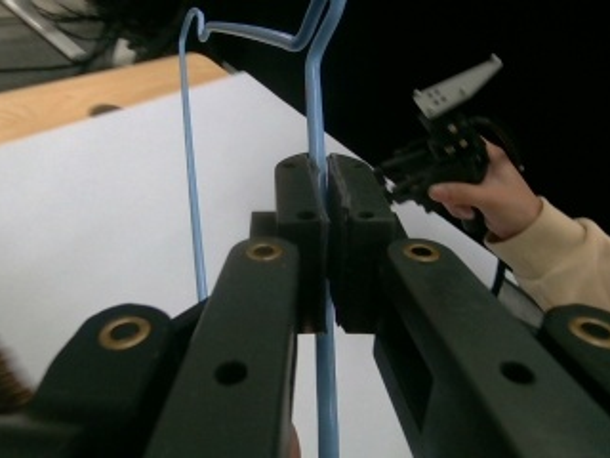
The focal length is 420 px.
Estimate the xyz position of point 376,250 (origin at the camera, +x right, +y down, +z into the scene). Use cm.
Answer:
(1.5, 0.5, 8.8)

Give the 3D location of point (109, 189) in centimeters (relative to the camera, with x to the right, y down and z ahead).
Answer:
(-19.9, -4.0, 41.6)

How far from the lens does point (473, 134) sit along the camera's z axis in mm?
396

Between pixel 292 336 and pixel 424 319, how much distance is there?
21 millimetres

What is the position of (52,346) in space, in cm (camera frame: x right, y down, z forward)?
(-18.7, 8.7, 30.0)

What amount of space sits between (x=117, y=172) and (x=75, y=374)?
0.425m

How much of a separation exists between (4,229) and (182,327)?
14.19 inches

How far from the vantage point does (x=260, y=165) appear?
538 mm

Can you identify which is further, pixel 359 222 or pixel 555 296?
pixel 555 296

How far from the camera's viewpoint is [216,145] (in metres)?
0.529

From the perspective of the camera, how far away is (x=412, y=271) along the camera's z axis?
0.075 m

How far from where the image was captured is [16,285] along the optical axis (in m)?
0.318

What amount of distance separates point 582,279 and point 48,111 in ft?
2.031

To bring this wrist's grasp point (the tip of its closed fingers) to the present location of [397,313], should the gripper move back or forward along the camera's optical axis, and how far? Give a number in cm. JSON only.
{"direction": "back", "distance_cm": 2.6}

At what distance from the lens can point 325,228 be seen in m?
0.090

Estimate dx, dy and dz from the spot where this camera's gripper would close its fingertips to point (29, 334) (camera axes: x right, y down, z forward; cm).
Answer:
(-20.6, 8.3, 19.1)

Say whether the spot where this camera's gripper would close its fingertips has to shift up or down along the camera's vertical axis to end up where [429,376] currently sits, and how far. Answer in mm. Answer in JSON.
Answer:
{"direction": "down", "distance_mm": 30}

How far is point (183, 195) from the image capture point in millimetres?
451

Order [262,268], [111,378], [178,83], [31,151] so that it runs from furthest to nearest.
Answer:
[178,83]
[31,151]
[262,268]
[111,378]

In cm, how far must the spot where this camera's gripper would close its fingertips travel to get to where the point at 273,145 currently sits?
48.4

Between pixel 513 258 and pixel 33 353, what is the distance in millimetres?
444

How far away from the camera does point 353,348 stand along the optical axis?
15.95 inches

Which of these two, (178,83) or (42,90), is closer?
(42,90)

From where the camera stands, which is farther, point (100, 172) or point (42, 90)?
point (42, 90)

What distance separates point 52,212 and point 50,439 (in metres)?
0.388

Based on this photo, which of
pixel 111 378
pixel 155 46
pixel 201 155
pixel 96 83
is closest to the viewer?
pixel 111 378

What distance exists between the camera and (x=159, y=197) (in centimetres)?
43.4
